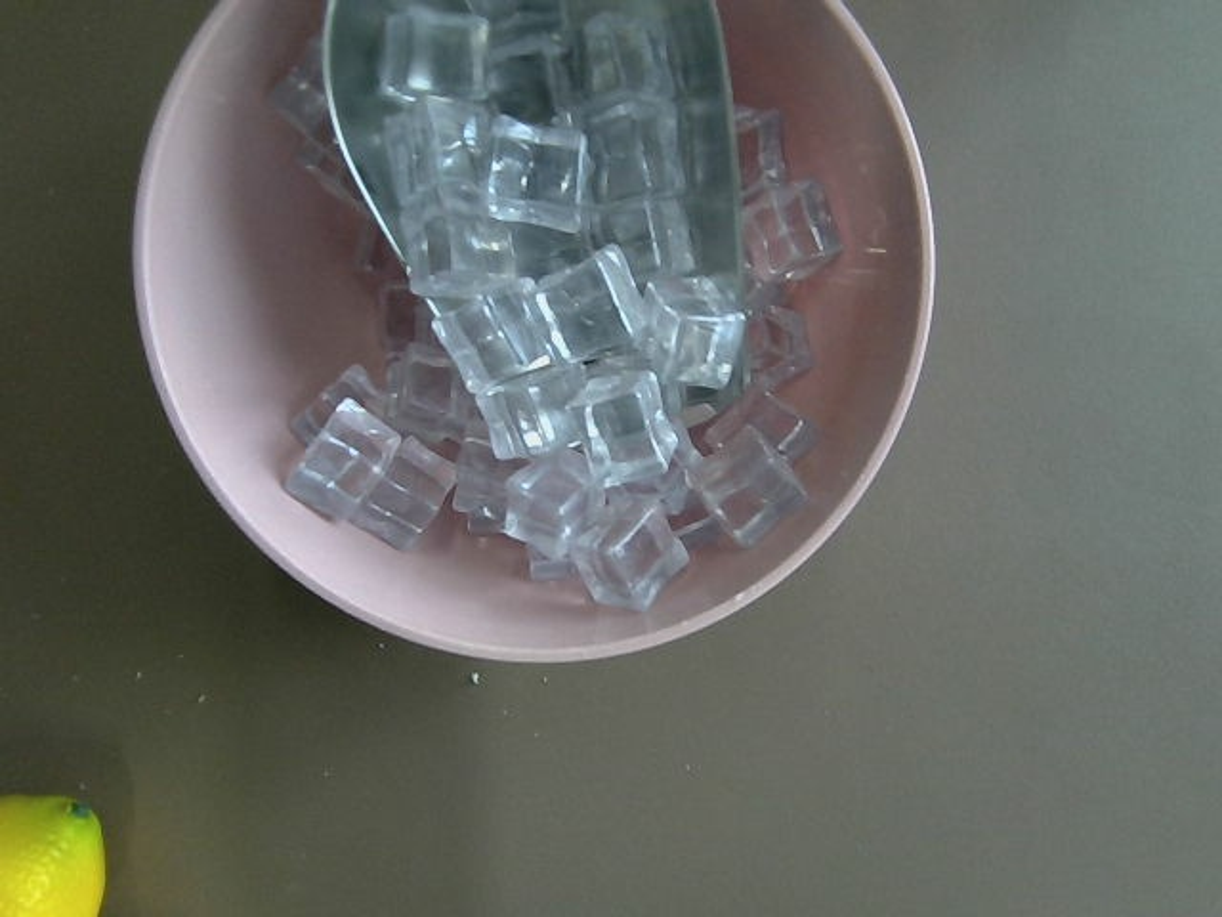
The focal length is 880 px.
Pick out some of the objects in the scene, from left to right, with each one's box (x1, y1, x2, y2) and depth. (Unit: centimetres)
- yellow lemon: [0, 795, 105, 917], 27.8 cm
- pink bowl: [134, 0, 934, 661], 25.5 cm
- clear ice cube: [284, 399, 401, 522], 24.8 cm
- clear ice cube: [290, 365, 386, 445], 26.8 cm
- clear ice cube: [349, 437, 456, 550], 25.7 cm
- clear ice cube: [380, 4, 489, 101], 22.5 cm
- clear ice cube: [433, 279, 552, 394], 23.0 cm
- clear ice cube: [475, 365, 584, 458], 23.4 cm
- clear ice cube: [487, 115, 590, 233], 22.6 cm
- clear ice cube: [506, 449, 603, 560], 23.6 cm
- clear ice cube: [537, 246, 647, 363], 22.6 cm
- clear ice cube: [571, 499, 689, 611], 24.1 cm
- clear ice cube: [571, 371, 678, 485], 23.2 cm
- clear ice cube: [580, 11, 674, 97], 22.8 cm
- clear ice cube: [582, 96, 685, 204], 23.1 cm
- clear ice cube: [590, 199, 695, 283], 23.3 cm
- clear ice cube: [645, 277, 745, 390], 23.0 cm
- clear ice cube: [687, 426, 808, 548], 24.6 cm
- clear ice cube: [705, 390, 817, 464], 25.5 cm
- clear ice cube: [743, 180, 842, 283], 26.2 cm

